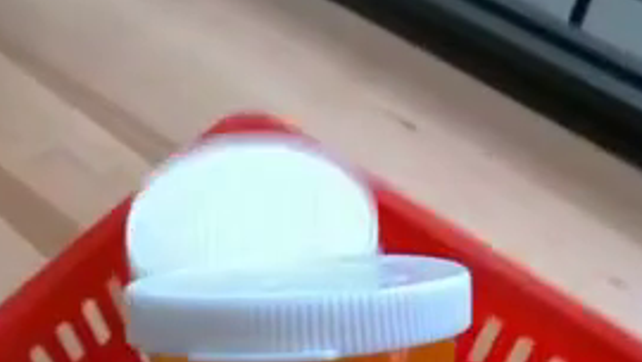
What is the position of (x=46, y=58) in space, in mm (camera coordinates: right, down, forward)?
(-96, -43, 266)

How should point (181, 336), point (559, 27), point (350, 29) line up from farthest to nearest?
point (350, 29) → point (559, 27) → point (181, 336)

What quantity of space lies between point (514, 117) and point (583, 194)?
34mm

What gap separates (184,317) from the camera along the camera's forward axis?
0.084m

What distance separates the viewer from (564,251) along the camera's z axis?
0.722ft

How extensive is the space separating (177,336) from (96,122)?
0.575ft

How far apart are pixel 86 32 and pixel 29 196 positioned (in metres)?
0.075

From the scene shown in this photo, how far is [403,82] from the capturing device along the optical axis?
262mm

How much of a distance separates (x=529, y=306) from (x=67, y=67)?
186 mm

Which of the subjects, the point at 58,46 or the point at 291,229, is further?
the point at 58,46

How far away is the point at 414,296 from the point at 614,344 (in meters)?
0.057

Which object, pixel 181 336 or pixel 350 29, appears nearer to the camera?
pixel 181 336

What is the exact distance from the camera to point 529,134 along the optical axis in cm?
24.8

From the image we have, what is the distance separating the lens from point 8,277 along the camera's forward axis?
0.682 feet

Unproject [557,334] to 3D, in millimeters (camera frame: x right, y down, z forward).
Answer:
(40, 26, 134)

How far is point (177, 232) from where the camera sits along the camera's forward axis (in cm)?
13.6

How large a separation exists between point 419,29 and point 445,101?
0.098 ft

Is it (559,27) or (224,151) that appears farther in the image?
(559,27)

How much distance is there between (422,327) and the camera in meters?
0.087

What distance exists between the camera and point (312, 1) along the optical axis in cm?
28.7

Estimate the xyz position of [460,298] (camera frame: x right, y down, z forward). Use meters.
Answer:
(0.016, 0.014, 0.092)

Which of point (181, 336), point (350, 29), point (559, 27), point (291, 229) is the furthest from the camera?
point (350, 29)

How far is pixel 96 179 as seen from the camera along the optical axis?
231mm
